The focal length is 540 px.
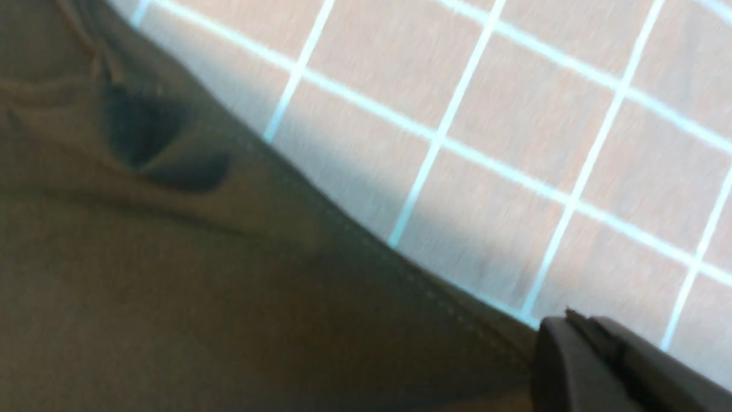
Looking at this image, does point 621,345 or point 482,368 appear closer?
point 621,345

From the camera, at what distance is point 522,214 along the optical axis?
0.180 m

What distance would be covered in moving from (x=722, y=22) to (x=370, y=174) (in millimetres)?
135

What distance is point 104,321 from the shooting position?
160 mm

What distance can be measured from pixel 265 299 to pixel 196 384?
0.102 ft

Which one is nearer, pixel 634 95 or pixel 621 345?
pixel 621 345

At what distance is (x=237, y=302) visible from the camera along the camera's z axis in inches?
6.47

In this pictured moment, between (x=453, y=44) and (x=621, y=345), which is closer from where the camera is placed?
(x=621, y=345)

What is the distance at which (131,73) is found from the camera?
161mm

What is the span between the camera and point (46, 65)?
0.521 ft

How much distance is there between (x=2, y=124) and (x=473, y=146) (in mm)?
140

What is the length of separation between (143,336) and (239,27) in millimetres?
96

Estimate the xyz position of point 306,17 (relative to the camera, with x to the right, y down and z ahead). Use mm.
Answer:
(-18, -59, 172)

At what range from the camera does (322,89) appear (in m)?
0.172

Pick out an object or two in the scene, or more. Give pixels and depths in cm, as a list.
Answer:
- tablecloth [522,109]: 18.0 cm

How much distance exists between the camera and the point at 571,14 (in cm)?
18.2

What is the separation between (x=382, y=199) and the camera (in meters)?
0.173

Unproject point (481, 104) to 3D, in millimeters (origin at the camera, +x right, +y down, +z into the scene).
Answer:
(38, -33, 178)
